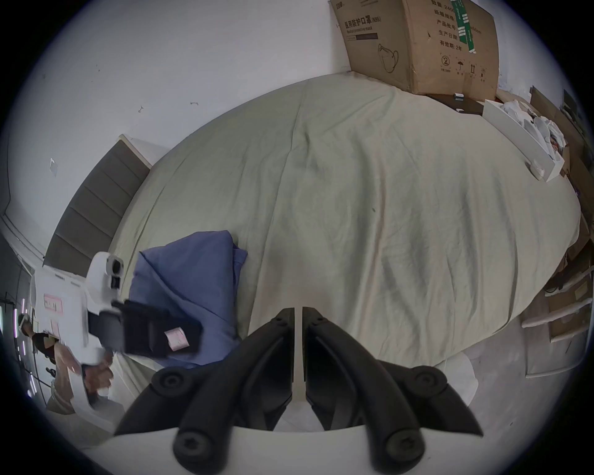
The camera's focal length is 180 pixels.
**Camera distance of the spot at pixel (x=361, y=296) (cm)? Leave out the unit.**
15.9

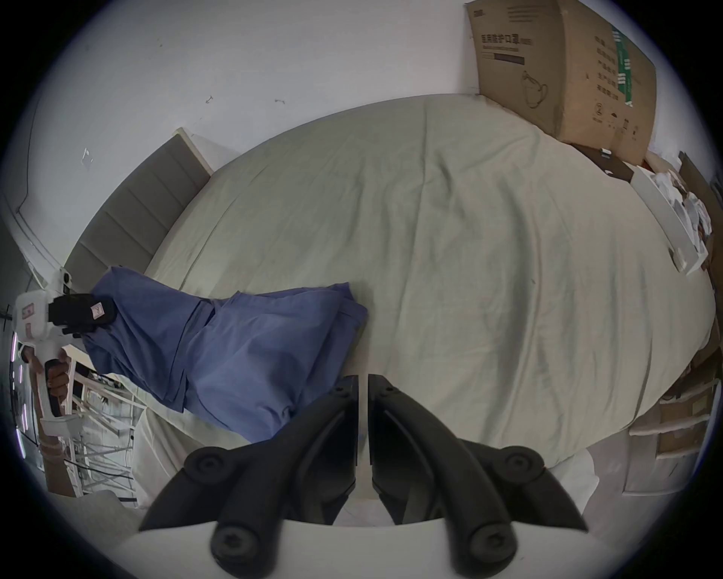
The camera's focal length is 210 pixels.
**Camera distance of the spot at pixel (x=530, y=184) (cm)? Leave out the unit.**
24.4

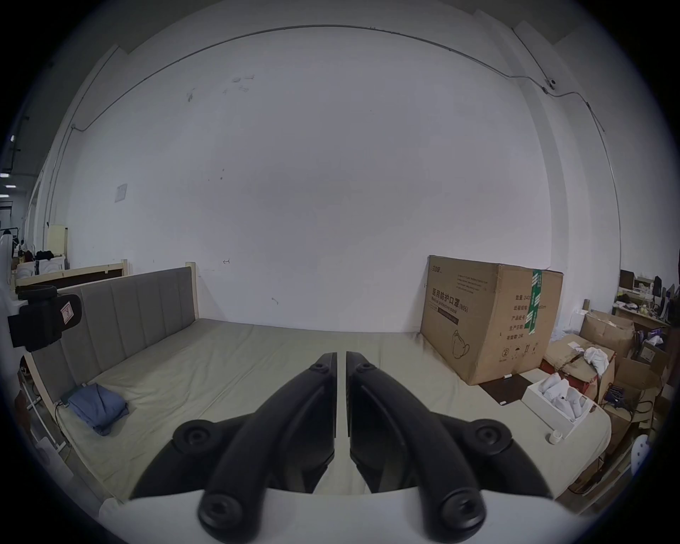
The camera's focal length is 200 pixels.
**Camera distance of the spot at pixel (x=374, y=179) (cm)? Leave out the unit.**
111.3

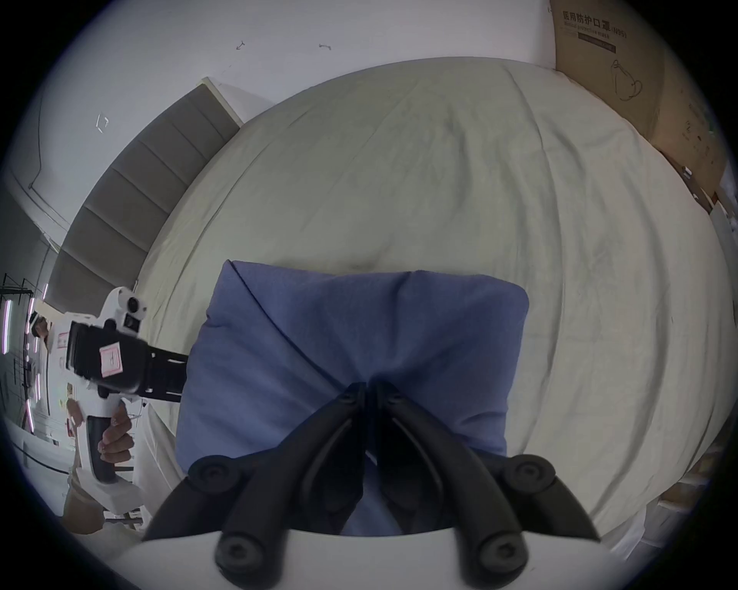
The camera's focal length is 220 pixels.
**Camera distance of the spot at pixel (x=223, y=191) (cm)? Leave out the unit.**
34.8

